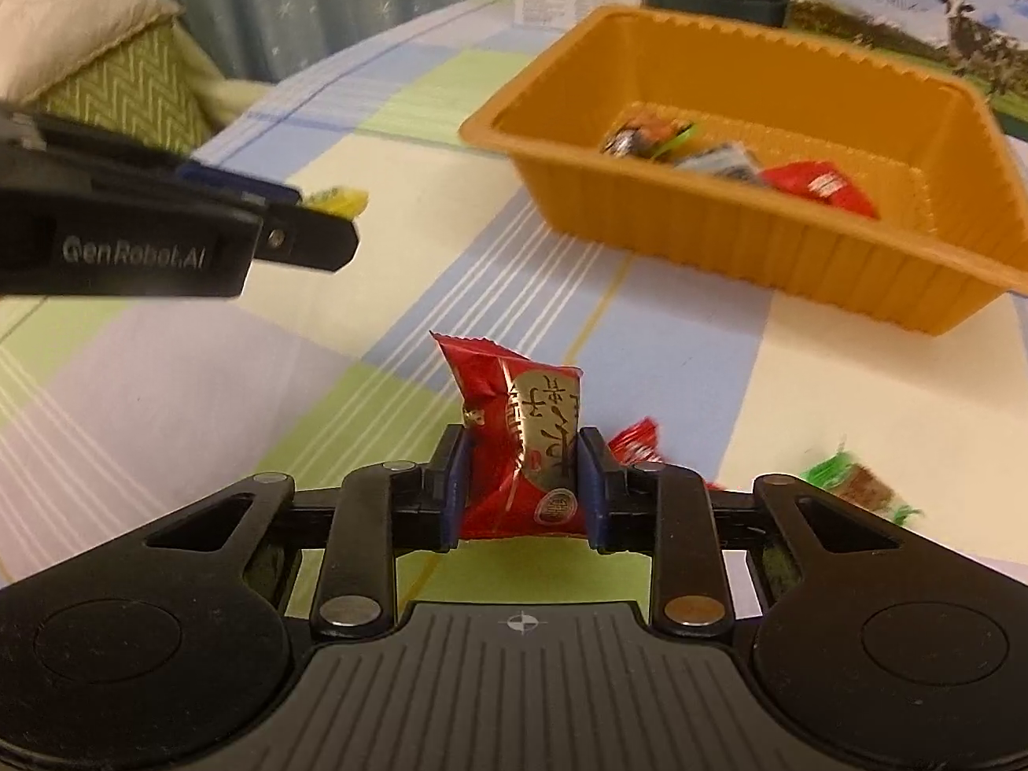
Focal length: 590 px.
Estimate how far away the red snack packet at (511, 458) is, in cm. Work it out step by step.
Real size ≈ 4.4 cm
Opposite edges: (506, 348), (515, 536)
Size in pixels = √((515 - 506)² + (536 - 348)²) = 188 px
Depth = focal length · real size / size in pixels = 590 · 4.4 / 188 = 13.8 cm
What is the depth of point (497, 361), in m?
0.140
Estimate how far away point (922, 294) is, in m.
0.209
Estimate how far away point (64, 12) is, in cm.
68.3
